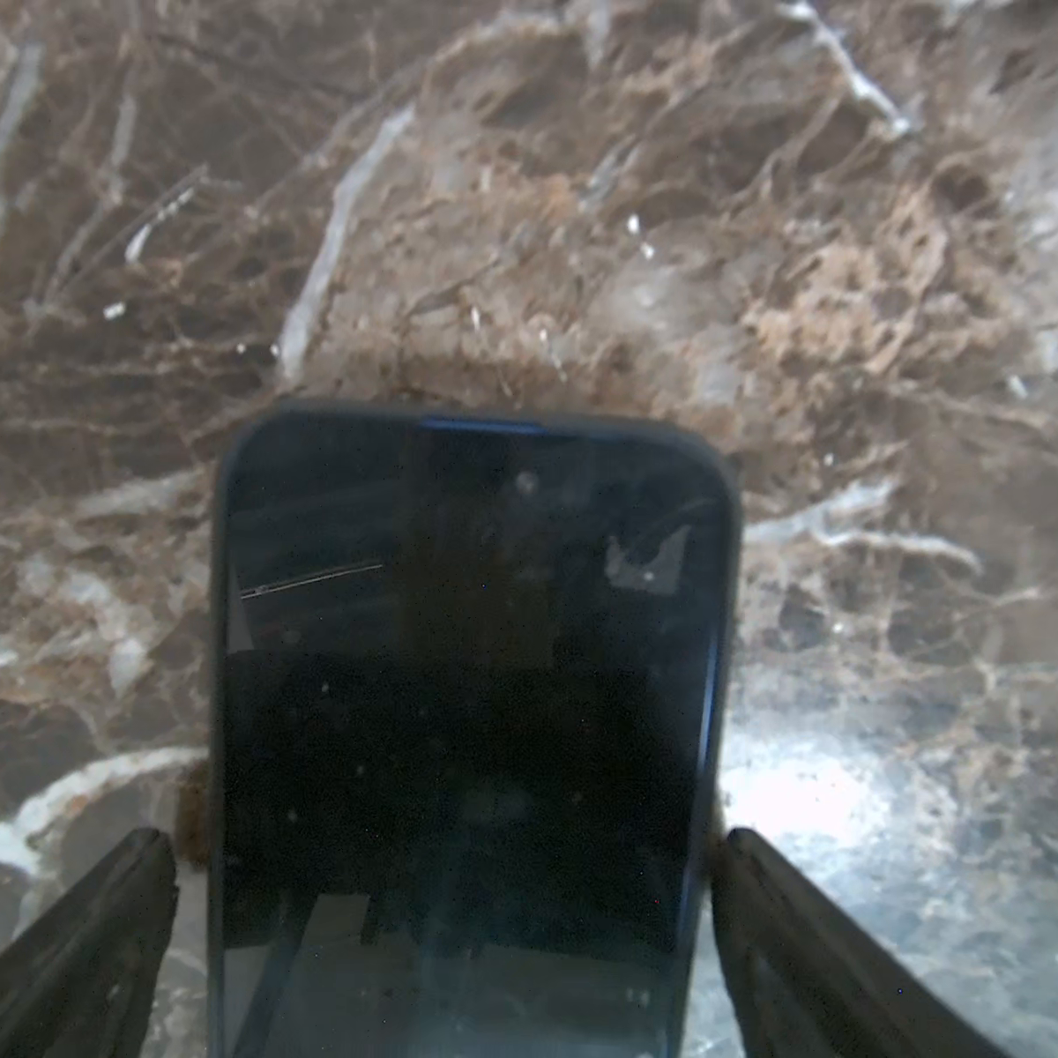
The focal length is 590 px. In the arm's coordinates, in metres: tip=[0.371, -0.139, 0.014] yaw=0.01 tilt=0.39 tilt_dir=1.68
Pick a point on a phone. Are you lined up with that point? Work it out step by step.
Phone: pixel (473, 641)
Where the gripper would land: (436, 872)
Error right in the image ≈ 0.005 m
Error up in the image ≈ 0.036 m
Image right, in the arm's axes = (cos(yaw), sin(yaw)) = (cos(0.01), sin(0.01)) = (1.000, 0.010)
Image up, in the arm's axes = (-sin(yaw), cos(yaw)) = (-0.010, 1.000)
Move = error right × image right + error up × image up = 0.005 × (1.000, 0.010) + 0.036 × (-0.010, 1.000) = (0.005, 0.036) m
Goal = tip + move = (0.371, -0.139) + (0.005, 0.036) = (0.376, -0.103) m
Distance to move = √(0.005² + 0.036²) = 0.036 m
Lined up (within 0.02 m)? 0.036 ≥ 0.02, so no
